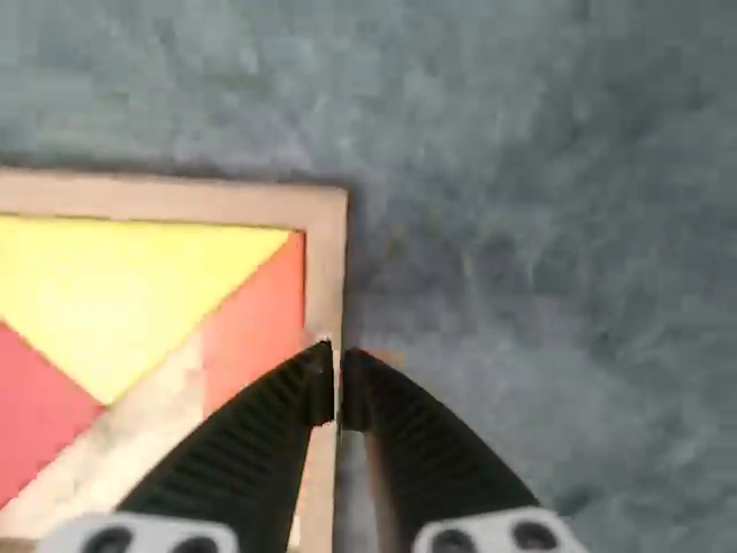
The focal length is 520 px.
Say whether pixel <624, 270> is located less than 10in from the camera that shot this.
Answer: yes
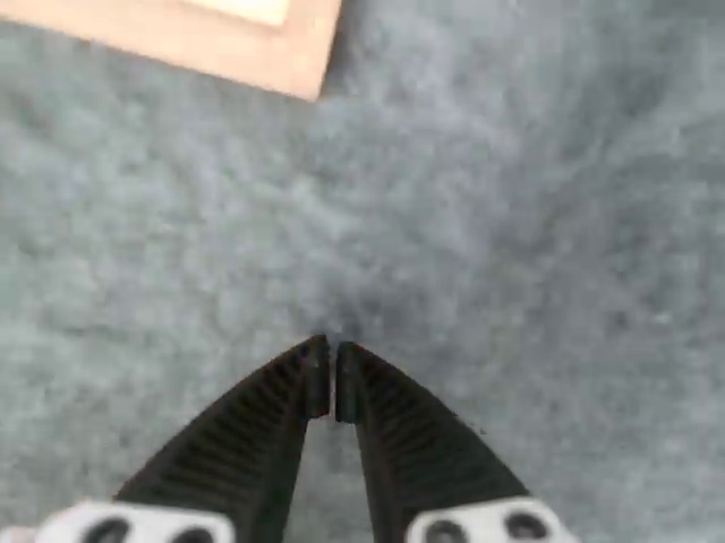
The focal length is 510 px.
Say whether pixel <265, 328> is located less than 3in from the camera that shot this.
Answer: no
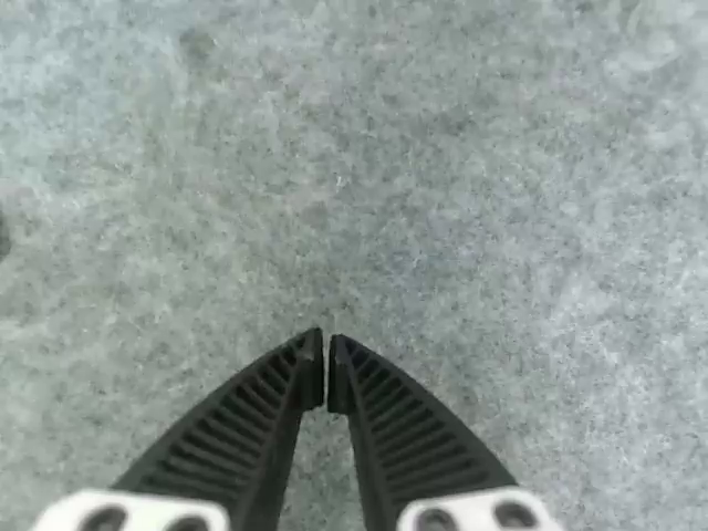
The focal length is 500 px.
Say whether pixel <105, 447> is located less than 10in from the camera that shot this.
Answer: yes
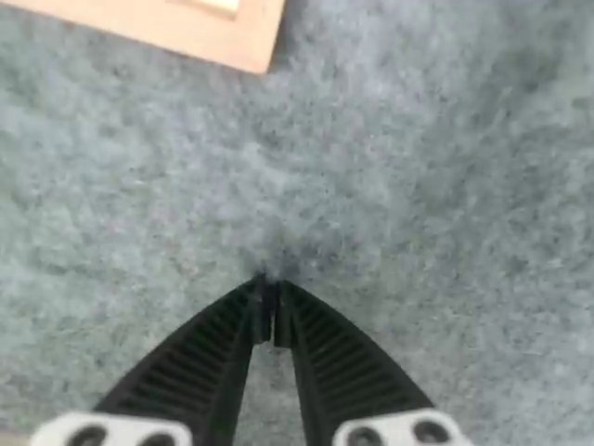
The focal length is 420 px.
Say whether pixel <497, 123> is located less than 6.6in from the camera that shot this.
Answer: yes
